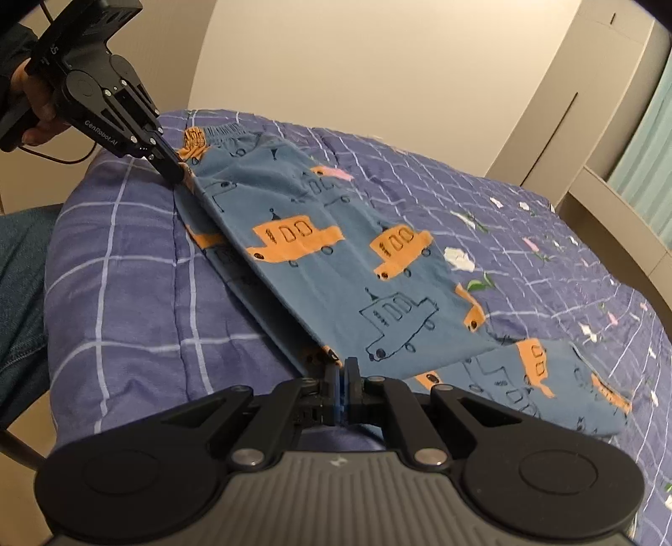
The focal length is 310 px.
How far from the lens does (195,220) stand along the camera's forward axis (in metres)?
0.212

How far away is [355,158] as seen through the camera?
428 mm

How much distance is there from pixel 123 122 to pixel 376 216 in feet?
0.826

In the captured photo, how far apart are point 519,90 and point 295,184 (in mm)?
1950

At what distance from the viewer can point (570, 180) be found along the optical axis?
1.346 m

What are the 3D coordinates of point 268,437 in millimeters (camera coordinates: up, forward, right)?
(-32, 62, -16)

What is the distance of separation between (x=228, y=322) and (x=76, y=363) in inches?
3.54

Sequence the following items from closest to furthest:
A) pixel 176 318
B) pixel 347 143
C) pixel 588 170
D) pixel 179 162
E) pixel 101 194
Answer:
pixel 176 318 → pixel 101 194 → pixel 179 162 → pixel 347 143 → pixel 588 170

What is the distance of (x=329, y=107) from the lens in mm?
1210

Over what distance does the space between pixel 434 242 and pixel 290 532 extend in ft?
1.045

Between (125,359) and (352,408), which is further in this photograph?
(125,359)

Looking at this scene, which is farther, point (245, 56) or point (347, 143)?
point (245, 56)

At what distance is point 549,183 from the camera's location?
146.3cm

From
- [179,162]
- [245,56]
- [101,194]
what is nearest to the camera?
[101,194]

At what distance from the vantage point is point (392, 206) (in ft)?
1.210

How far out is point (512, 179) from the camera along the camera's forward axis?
168.5 centimetres

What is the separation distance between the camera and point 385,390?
0.094m

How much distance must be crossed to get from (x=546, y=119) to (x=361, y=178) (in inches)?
72.73

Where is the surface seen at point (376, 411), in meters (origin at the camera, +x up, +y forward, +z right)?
(-0.039, 0.096, 0.012)

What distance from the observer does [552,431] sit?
0.054 meters

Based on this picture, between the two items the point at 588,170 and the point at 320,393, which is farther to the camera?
the point at 588,170

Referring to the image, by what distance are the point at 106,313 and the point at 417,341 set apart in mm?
199

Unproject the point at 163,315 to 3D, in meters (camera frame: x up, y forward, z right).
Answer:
(-0.013, 0.151, -0.097)
